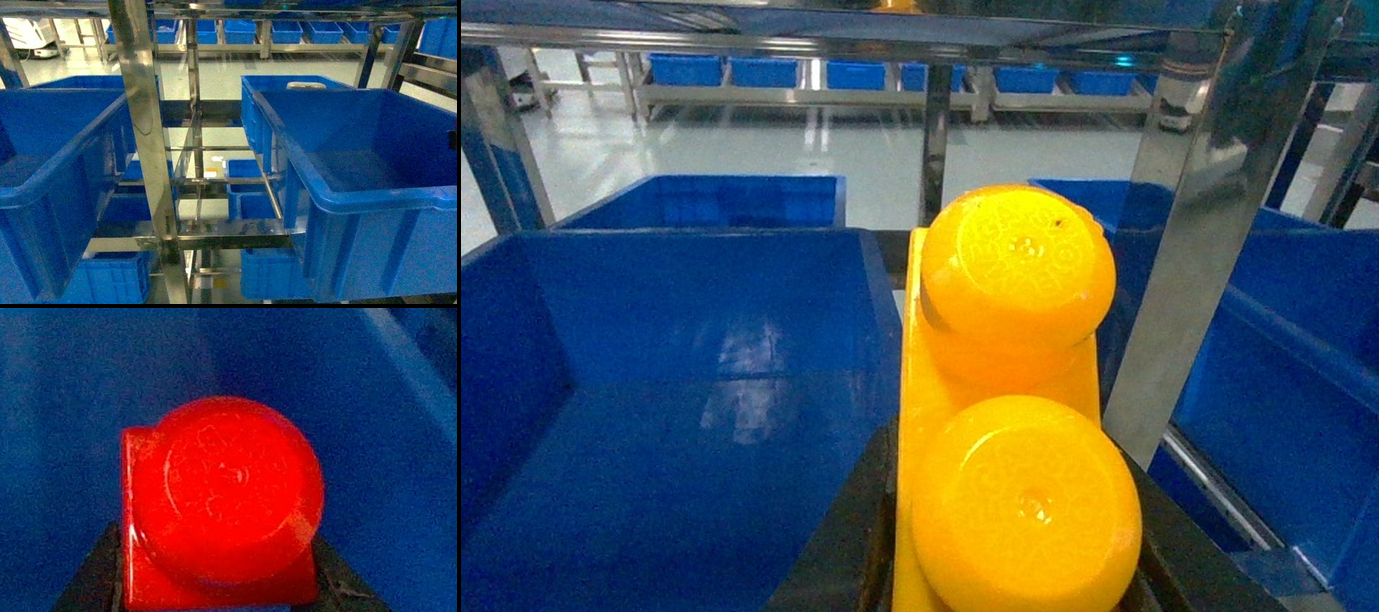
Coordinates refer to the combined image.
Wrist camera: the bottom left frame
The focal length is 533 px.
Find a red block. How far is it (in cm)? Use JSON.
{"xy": [218, 504], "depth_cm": 7.9}
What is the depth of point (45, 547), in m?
0.345
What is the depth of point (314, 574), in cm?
7.8
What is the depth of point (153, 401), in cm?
45.0
